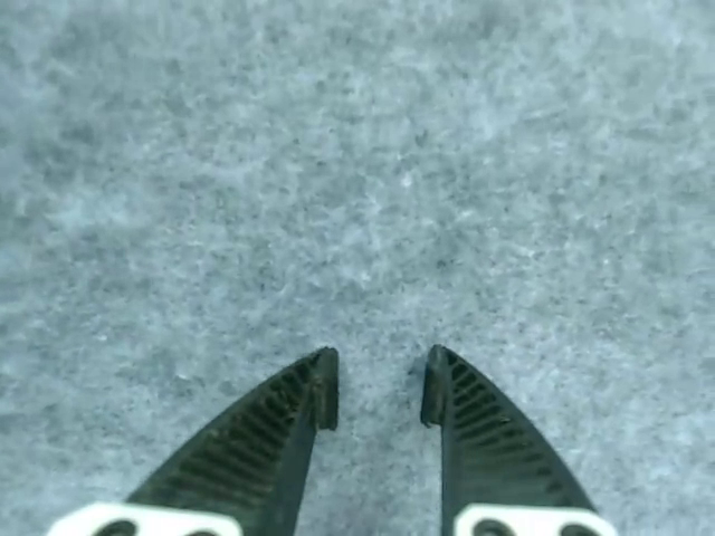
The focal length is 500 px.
<question>Does the spot at pixel 482,267 lie beyond 20 cm of the camera? Return JSON.</question>
<answer>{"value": false}</answer>
<question>How far back from the lens is the spot at pixel 488,237, in cm? A rough figure will do. Return JSON.</question>
<answer>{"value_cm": 12}</answer>
<question>So is the spot at pixel 590,225 further from the camera than 19 cm, would you say? Return JSON.</question>
<answer>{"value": false}</answer>
<question>Work out how far the spot at pixel 68,489 is from the camera's viewpoint. (in cm) A rough figure will do. Return JSON.</question>
<answer>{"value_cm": 12}</answer>
<question>What's the depth of the spot at pixel 257,293 in this frame, in cm? A rough figure will do. Return JSON.</question>
<answer>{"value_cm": 12}</answer>
<question>So how far away from us is the spot at pixel 615,56 in this picture, in cm? A rough figure will do. Return JSON.</question>
<answer>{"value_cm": 12}</answer>
<question>What's the camera's distance to the spot at pixel 148,202, in cm? A rough figure will do. Return JSON.</question>
<answer>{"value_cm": 11}</answer>
